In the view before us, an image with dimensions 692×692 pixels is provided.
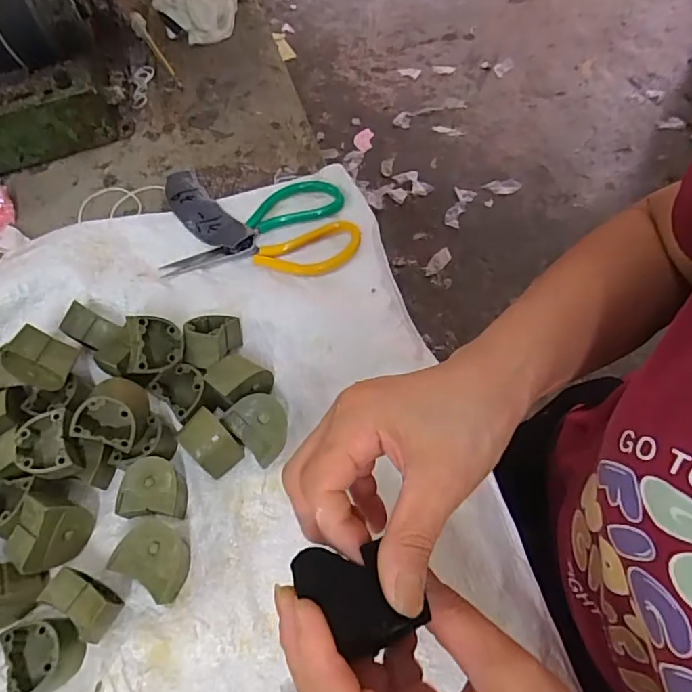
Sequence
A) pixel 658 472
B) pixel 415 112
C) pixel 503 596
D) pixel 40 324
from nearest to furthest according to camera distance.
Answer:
pixel 658 472, pixel 503 596, pixel 40 324, pixel 415 112

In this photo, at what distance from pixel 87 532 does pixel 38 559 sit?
3.5 cm

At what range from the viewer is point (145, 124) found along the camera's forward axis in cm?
58.4

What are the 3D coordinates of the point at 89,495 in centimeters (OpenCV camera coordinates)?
(-20.3, 11.7, 39.3)

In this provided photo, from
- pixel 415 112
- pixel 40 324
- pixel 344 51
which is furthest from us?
pixel 344 51

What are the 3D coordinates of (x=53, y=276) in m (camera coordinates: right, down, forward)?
(-0.270, -0.064, 0.457)

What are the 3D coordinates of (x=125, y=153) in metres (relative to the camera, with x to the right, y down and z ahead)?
(-0.254, -0.222, 0.571)

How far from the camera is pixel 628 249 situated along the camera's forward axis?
1.004ft

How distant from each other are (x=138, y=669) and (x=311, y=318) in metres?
0.286

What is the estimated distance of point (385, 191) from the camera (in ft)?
4.620

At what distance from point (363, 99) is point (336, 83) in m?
0.123

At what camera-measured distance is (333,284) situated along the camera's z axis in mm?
463

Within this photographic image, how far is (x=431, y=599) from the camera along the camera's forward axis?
222 mm

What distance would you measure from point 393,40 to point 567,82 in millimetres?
625

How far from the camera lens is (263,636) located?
0.344 m

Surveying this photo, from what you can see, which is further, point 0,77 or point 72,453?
point 0,77

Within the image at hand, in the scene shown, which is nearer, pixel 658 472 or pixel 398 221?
pixel 658 472

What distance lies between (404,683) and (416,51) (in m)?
1.856

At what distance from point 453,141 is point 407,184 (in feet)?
0.723

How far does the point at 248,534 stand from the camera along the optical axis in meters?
0.375

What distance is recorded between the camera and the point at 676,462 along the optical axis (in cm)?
21.0

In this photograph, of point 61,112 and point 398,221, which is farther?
point 398,221

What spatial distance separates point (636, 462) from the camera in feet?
0.738
